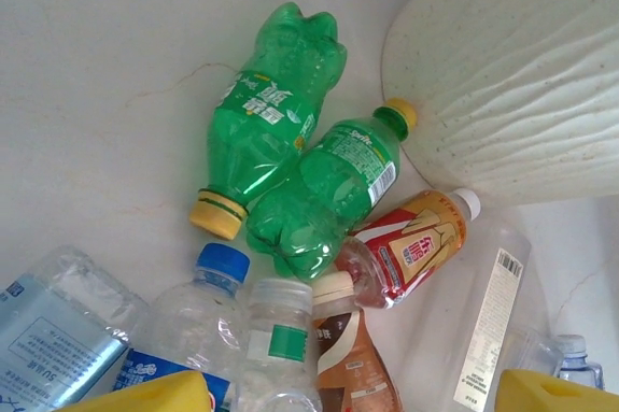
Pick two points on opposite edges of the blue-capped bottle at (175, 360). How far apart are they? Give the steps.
Physical span ≈ 5.6 cm
Edge pixels: (131, 350), (237, 375)
Apparent span = √((237 − 131)² + (375 − 350)²) = 109 px
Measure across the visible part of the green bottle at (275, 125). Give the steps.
Physical span ≈ 5.7 cm
Edge pixels: (222, 99), (307, 141)
Apparent span = √((307 − 222)² + (141 − 99)²) = 95 px
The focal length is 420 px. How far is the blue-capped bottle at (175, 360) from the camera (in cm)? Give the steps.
Distance = focal length × physical span / apparent span = 420 × 5.6 / 109 = 21.6 cm
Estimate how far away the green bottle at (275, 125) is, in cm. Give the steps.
Distance = focal length × physical span / apparent span = 420 × 5.7 / 95 = 25.2 cm
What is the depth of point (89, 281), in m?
0.198
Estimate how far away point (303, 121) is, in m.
0.262
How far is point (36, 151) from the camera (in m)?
0.235
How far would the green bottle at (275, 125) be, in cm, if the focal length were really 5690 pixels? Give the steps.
Distance = focal length × physical span / apparent span = 5690 × 5.7 / 95 = 341.4 cm
